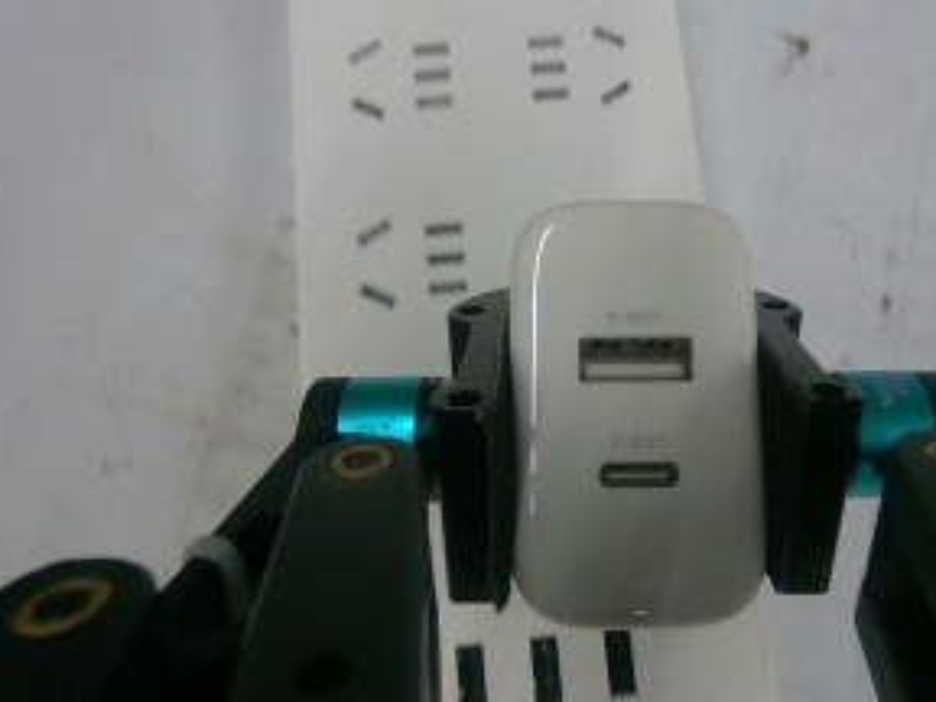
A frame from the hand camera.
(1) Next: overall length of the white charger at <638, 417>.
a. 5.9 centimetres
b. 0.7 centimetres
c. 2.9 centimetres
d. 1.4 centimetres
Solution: a
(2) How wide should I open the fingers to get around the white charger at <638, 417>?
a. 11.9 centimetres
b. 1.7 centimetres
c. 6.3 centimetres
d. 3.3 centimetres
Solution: d
